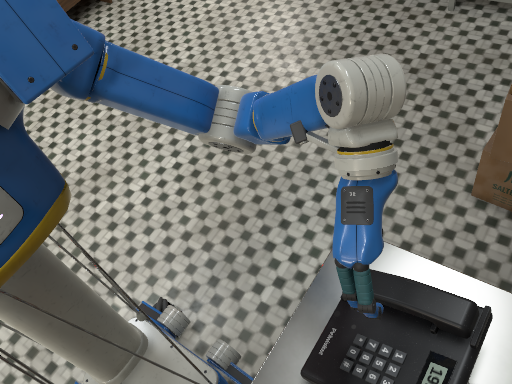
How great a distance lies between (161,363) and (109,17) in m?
2.606

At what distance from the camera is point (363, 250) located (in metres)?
0.485

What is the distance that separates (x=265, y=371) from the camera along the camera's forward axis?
0.708m

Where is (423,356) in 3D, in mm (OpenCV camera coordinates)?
(219, 215, 619)

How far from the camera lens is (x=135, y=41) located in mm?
2950

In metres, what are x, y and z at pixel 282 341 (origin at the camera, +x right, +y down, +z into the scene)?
(0.041, 0.231, 0.730)

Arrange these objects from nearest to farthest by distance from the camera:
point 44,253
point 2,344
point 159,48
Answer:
point 44,253 → point 2,344 → point 159,48

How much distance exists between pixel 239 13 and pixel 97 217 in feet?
5.110

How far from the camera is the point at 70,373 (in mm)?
1716

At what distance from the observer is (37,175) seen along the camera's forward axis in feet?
2.119

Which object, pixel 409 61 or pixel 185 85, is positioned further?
pixel 409 61

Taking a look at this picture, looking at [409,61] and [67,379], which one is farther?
[409,61]

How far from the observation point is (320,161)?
2074mm

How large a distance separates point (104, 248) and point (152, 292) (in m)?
0.337

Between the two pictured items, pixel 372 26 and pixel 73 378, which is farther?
pixel 372 26

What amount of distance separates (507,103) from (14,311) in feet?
4.562

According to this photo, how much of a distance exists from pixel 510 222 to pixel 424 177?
1.162 ft

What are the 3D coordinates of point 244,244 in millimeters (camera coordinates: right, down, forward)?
(-46, 210, 1896)

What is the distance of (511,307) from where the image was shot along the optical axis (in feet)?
2.270

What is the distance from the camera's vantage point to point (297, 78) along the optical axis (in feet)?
7.985

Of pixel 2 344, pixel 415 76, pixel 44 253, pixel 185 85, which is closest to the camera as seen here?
pixel 185 85

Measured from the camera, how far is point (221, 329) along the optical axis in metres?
1.700

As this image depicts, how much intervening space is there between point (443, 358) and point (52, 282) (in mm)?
755
